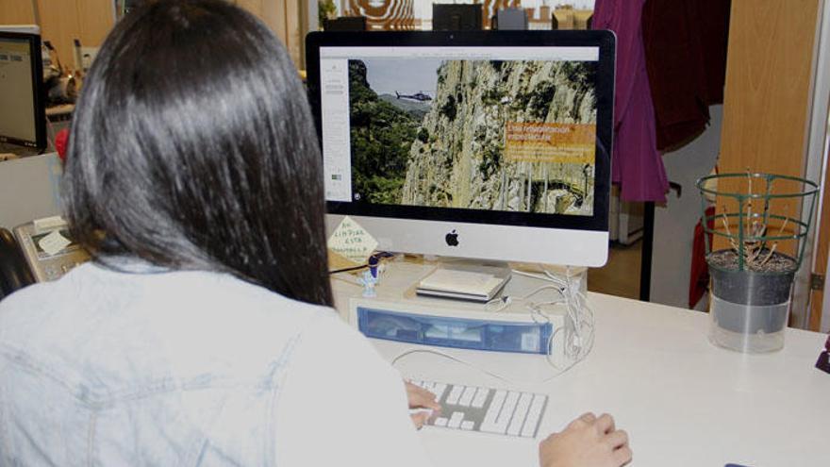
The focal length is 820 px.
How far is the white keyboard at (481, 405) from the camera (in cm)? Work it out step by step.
Edges: (412, 382), (548, 397)
True size ≈ 20.5 cm
Size in the image = sqrt((548 - 412)^2 + (397 - 382)^2) = 137 px
Depth = focal length * true size / size in the image = 820 * 20.5 / 137 = 122.7 cm
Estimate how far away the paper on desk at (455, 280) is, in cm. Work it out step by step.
Edges: (422, 279), (502, 285)
True size ≈ 15.1 cm
Size in the image = sqrt((502 - 422)^2 + (285 - 279)^2) = 80 px
Depth = focal length * true size / size in the image = 820 * 15.1 / 80 = 154.8 cm
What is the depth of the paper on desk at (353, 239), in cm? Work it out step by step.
Edges: (333, 229), (369, 258)
True size ≈ 8.7 cm
Size in the image = sqrt((369 - 333)^2 + (258 - 229)^2) = 46 px
Depth = focal length * true size / size in the image = 820 * 8.7 / 46 = 155.1 cm
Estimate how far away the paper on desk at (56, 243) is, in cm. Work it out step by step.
Edges: (42, 250), (65, 235)
True size ≈ 5.1 cm
Size in the image = sqrt((65 - 42)^2 + (250 - 235)^2) = 27 px
Depth = focal length * true size / size in the image = 820 * 5.1 / 27 = 154.9 cm
